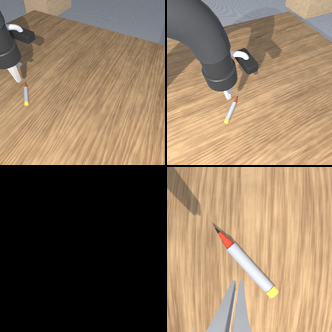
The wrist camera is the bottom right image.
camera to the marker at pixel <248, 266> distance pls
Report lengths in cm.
20.7cm
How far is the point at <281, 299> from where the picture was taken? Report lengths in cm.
22.3cm
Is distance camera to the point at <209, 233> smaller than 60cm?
yes
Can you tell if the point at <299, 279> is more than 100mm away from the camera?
yes
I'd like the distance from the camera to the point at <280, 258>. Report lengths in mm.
218mm
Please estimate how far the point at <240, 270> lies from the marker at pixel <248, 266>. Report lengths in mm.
21mm
